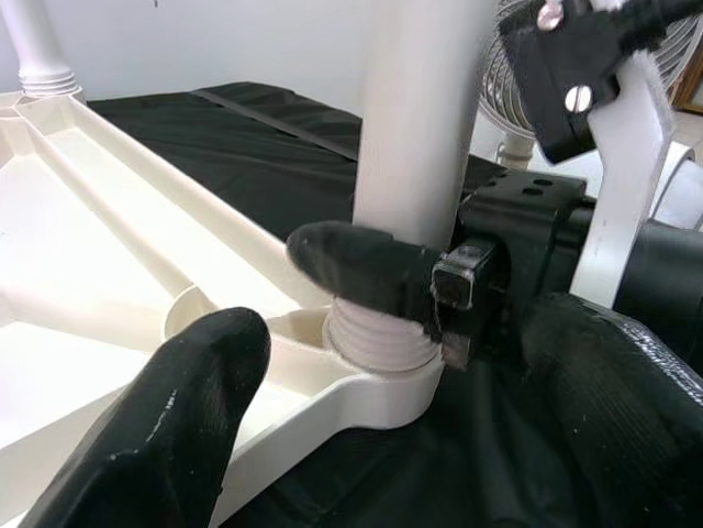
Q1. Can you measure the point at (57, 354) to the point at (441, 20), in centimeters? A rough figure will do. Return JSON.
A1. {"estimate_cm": 19}

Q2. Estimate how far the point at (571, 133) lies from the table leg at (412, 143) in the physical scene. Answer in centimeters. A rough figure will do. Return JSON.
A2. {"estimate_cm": 4}

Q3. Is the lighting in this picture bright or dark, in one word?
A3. Bright

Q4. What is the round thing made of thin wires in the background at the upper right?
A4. It looks like the wire cage of a fan.

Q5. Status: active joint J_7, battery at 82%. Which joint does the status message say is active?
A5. The active joint is J_7.

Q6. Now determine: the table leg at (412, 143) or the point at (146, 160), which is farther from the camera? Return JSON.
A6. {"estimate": "point at (146, 160)"}

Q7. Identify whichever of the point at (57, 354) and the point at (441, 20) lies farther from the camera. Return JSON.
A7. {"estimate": "point at (57, 354)"}

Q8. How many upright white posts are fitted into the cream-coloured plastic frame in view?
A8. There are two white posts fitted into the frame.

